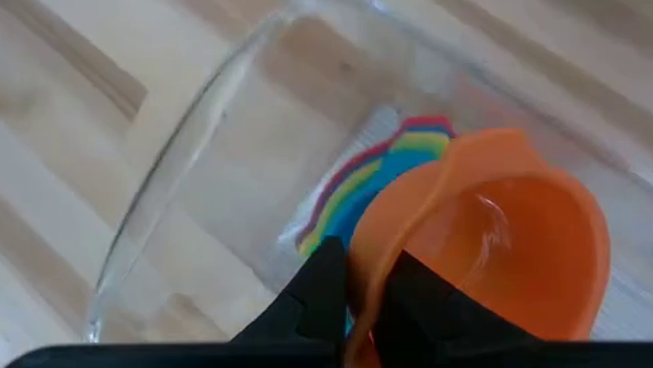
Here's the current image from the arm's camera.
Would you say the point at column 169, row 293 is behind the point at column 397, row 3, depth-wise, from the camera's view?
yes
How far is the point at column 319, row 143 from me, looking through this camera?
220 mm
Estimate, in the real 3D scene, the distance from the point at column 397, row 3 to the point at column 269, row 156.
98 mm
Relative to the camera, is the point at column 372, row 38 farther off than the point at column 74, row 6?
no
